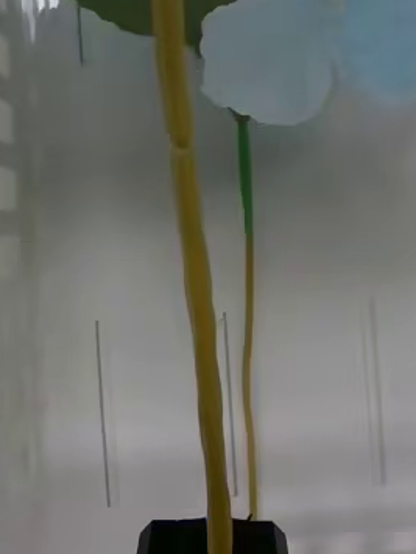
The surface at x=320, y=324 appears at a camera distance of 25.0 cm.
From the viewpoint of this photo, the surface at x=142, y=243 is 24.8 cm away.
The surface at x=8, y=241 and the surface at x=320, y=324 are 12.6 cm apart.
